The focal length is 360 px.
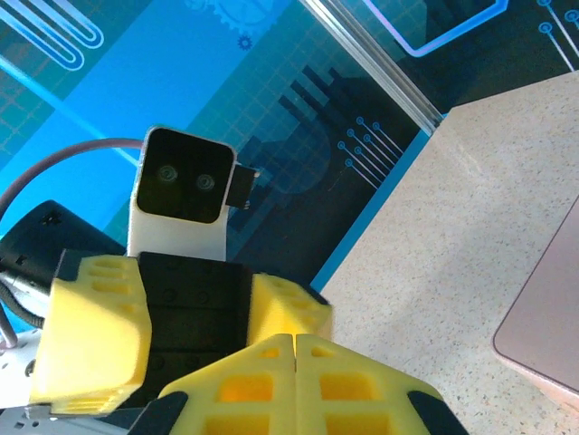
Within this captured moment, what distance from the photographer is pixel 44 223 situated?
8.19 inches

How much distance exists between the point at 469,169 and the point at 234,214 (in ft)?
1.484

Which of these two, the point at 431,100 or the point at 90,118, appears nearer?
the point at 90,118

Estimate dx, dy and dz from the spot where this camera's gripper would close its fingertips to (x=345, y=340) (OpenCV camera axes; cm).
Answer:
(8.5, 15.5, 47.1)

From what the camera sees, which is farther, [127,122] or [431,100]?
[431,100]

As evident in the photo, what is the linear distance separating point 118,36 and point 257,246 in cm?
48.2

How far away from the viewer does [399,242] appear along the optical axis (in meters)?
0.618

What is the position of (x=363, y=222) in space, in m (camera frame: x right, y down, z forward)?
(0.162, 0.003, 0.793)

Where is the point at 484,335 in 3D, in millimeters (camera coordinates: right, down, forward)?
(210, 124, 381)

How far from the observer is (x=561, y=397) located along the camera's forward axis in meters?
0.244

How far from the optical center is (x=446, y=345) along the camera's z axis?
411 millimetres

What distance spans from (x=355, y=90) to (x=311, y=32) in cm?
15.7

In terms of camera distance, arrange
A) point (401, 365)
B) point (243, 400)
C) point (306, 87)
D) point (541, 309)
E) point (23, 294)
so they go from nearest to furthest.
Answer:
point (243, 400), point (23, 294), point (541, 309), point (401, 365), point (306, 87)

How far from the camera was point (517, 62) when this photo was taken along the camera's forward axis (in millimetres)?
597

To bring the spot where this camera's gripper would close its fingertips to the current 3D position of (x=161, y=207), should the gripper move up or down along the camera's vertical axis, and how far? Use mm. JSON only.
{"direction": "up", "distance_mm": 41}

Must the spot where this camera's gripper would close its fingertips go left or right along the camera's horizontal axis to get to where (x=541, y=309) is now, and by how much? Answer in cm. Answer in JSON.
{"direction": "right", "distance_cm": 18.7}

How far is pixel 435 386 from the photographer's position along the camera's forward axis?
0.388m

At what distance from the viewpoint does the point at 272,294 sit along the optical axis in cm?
14.5

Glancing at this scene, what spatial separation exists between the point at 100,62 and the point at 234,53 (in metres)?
0.252

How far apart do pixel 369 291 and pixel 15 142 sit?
0.665 metres

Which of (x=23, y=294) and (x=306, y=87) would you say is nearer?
(x=23, y=294)

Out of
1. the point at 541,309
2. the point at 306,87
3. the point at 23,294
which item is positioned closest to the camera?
the point at 23,294

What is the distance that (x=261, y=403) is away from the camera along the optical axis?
0.061 meters

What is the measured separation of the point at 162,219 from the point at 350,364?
0.413ft

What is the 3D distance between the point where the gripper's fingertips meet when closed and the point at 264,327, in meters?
0.055

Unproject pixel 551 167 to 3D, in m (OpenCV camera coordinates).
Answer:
(0.339, -0.070, 0.456)

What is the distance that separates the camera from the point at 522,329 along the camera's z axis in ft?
0.868
